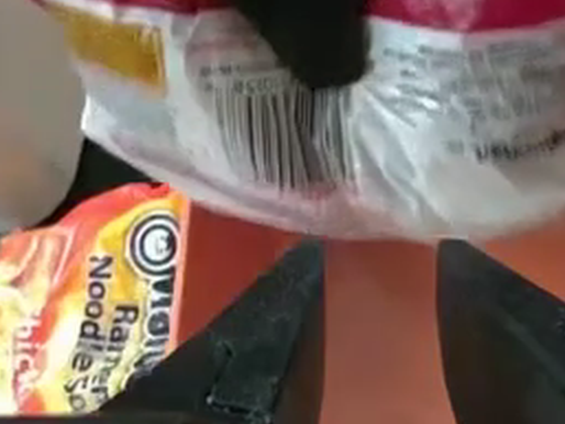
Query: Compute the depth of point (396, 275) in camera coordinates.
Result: roughly 23.2 cm
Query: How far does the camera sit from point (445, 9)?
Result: roughly 9.9 cm
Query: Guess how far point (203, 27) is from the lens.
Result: roughly 11.1 cm
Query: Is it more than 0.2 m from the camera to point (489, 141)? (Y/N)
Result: N
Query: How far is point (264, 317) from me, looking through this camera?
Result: roughly 7.8 cm
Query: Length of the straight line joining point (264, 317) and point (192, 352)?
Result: roughly 1.1 cm
